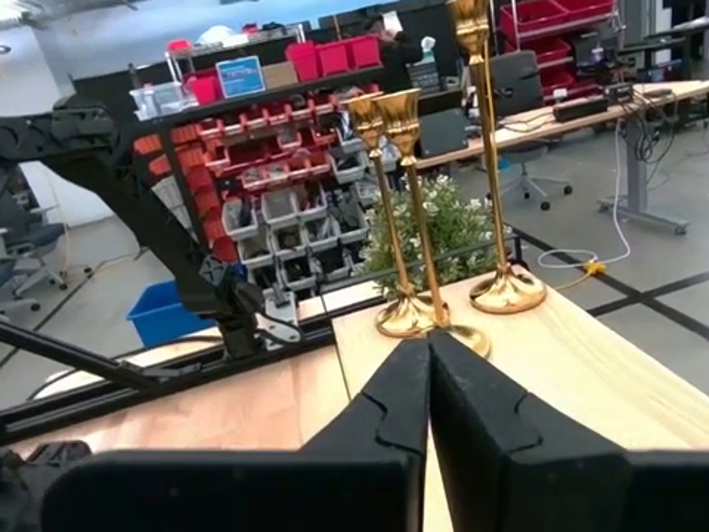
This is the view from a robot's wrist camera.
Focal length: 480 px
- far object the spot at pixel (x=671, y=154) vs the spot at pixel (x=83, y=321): The spot at pixel (x=671, y=154)
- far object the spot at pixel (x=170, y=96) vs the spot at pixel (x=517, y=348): The spot at pixel (x=170, y=96)
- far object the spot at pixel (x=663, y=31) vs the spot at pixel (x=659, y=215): The spot at pixel (x=663, y=31)
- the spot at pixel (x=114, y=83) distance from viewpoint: 4.28 m
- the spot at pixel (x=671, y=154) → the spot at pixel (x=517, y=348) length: 4.70 m
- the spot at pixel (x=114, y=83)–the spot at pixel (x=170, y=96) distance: 2.14 m
